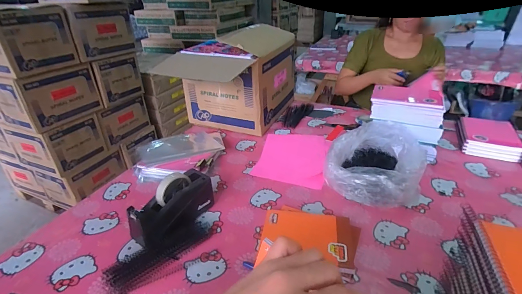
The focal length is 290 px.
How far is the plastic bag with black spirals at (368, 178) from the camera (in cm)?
82.0
